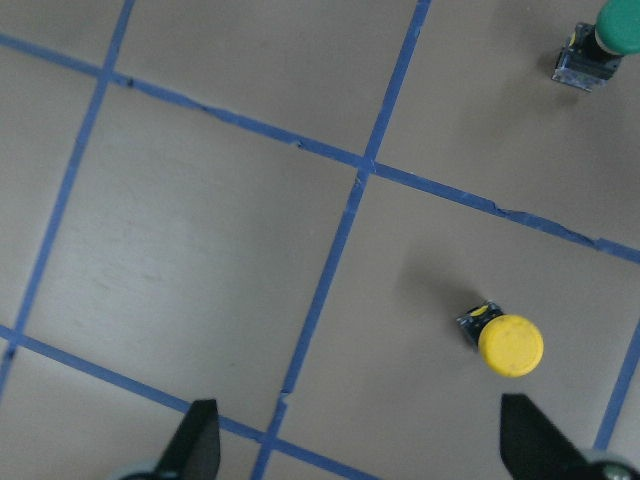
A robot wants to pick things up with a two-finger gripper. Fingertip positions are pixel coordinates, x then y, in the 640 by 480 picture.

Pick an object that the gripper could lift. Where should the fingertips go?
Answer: [[473, 372], [525, 302]]

